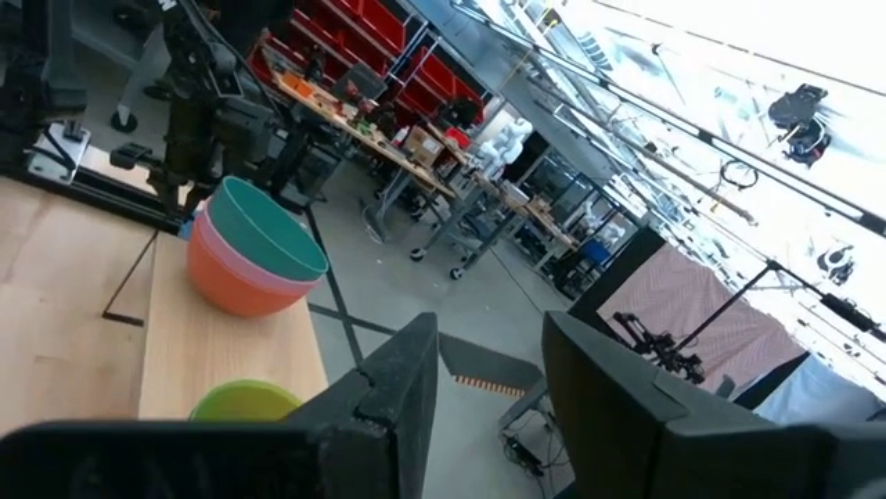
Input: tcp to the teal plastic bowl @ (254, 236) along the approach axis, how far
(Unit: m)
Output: 0.312 m
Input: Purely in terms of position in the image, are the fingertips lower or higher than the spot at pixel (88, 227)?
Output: lower
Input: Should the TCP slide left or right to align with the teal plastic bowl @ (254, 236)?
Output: left
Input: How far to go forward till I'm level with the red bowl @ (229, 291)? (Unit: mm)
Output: 312 mm
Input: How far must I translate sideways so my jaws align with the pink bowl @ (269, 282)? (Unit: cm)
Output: left 18.7 cm
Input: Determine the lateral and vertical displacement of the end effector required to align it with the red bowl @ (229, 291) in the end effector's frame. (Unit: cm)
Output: left 23.0 cm, then down 14.0 cm
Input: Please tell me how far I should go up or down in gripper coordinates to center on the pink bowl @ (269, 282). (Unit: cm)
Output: down 13.0 cm
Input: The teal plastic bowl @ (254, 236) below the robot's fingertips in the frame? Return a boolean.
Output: false
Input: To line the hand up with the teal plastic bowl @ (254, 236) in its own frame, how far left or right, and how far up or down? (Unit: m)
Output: left 0.195 m, then down 0.081 m
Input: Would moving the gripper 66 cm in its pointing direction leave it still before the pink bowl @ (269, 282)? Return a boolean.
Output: false
